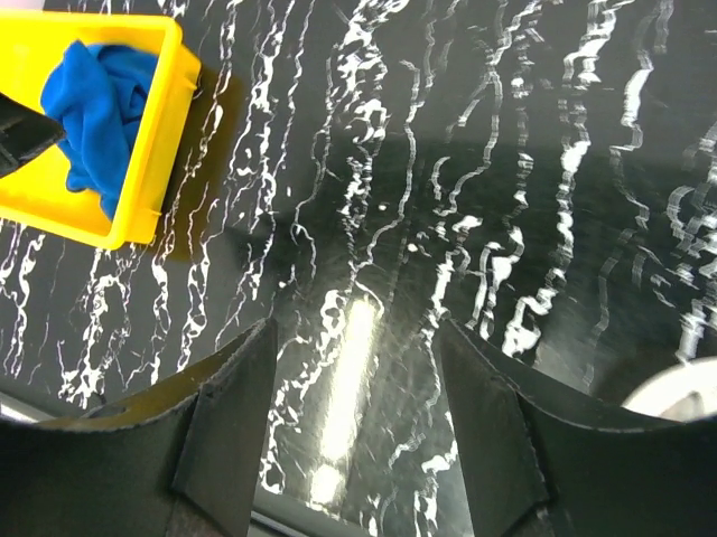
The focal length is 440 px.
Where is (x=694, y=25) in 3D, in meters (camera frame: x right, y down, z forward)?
(0.263, -0.197, 0.346)

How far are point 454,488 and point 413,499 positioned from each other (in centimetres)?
3.7

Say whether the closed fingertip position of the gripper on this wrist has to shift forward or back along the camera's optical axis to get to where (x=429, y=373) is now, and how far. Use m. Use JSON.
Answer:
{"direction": "forward", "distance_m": 0.235}

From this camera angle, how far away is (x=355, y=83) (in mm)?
438

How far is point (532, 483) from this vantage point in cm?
7.0

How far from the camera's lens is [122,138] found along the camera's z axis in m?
0.46

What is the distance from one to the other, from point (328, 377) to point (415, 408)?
0.09 metres

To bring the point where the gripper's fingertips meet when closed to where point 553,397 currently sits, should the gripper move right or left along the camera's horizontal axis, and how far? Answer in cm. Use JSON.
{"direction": "right", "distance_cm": 3.7}

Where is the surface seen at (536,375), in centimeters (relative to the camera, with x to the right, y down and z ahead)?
(3.7, 2.2, 9.5)

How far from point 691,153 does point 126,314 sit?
0.57 metres

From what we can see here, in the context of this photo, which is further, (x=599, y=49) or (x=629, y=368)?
(x=599, y=49)

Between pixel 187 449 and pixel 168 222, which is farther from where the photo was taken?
pixel 168 222

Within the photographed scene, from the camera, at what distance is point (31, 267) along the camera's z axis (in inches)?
22.13

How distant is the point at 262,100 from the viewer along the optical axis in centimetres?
47.2

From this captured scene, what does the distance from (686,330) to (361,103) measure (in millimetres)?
340

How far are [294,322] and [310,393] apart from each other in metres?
0.07

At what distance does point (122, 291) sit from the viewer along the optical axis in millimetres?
508

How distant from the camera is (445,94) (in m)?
0.41

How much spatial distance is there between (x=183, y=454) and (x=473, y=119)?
1.271 feet

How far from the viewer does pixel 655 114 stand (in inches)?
13.66

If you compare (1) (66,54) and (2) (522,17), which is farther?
(1) (66,54)

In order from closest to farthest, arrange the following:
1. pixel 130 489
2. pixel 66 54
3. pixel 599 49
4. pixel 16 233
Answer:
pixel 130 489 < pixel 599 49 < pixel 66 54 < pixel 16 233

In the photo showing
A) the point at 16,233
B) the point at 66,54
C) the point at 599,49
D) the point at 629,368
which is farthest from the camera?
the point at 16,233

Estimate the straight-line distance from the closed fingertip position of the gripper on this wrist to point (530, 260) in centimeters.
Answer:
26.1

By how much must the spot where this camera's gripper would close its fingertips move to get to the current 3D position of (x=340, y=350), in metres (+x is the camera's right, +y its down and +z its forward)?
(-0.020, 0.053, 0.264)

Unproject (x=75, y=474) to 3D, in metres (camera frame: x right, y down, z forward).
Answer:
(-0.033, 0.023, 0.050)

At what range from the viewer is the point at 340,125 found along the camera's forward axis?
0.44 meters
